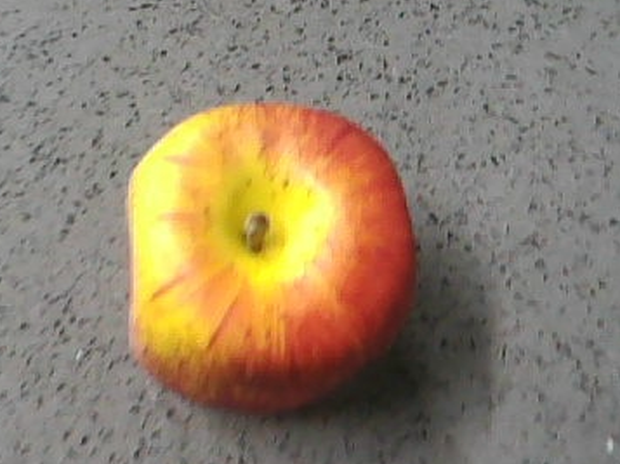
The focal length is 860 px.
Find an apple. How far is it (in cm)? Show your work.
Location: (275, 242)
Opposite edges: (267, 102), (275, 410)
Apparent size = sqrt((275 - 267)^2 + (410 - 102)^2) = 308 px
Physical size: about 7.0 cm
Distance from the camera = focal length * physical size / apparent size = 860 * 7.0 / 308 = 19.5 cm
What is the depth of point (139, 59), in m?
0.269
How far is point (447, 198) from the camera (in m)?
0.258
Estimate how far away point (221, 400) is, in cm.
19.7
